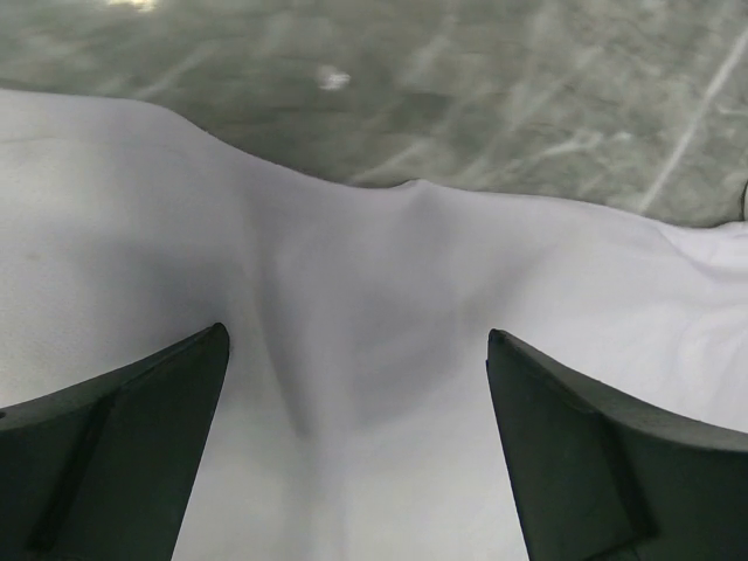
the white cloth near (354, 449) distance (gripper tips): 6.4 centimetres.
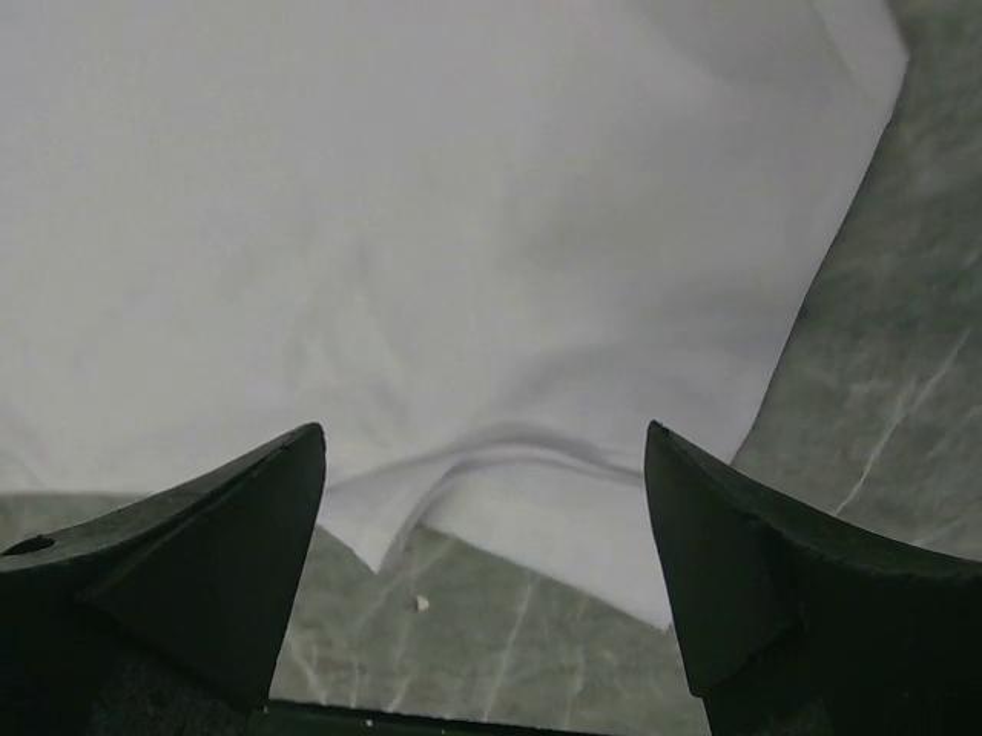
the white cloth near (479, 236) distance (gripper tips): 9.8 centimetres.
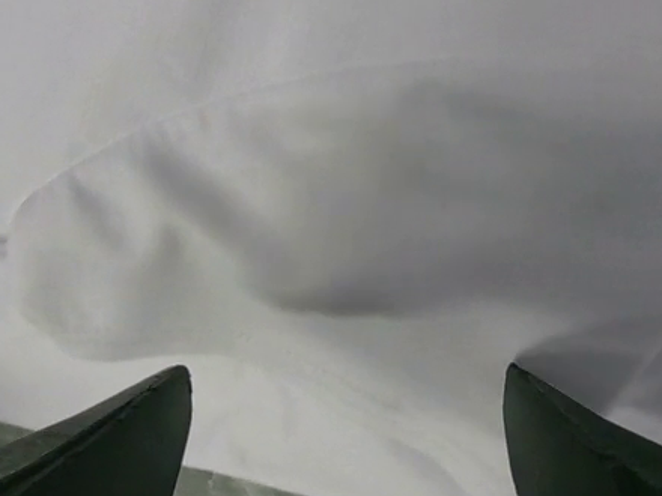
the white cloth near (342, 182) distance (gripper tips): 5.0 centimetres.
